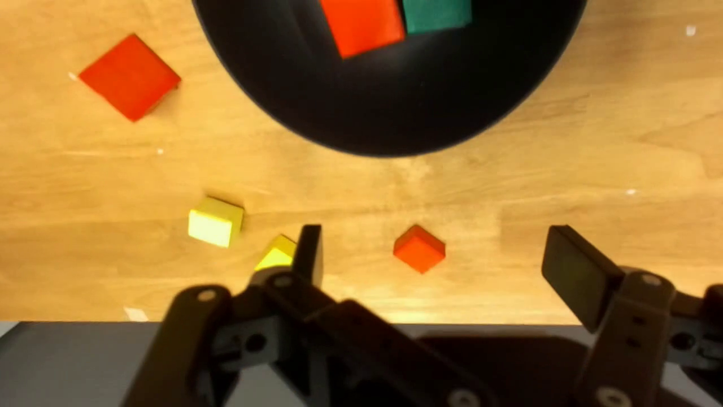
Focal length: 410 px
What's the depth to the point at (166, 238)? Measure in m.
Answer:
0.387 metres
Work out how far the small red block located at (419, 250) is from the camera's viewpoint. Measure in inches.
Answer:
12.8 inches
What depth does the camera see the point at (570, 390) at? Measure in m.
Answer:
0.078 metres
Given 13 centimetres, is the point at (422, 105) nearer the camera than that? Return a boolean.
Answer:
False
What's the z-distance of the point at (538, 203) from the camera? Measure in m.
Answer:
0.303 metres
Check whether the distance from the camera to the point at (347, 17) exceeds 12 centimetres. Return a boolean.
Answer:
True
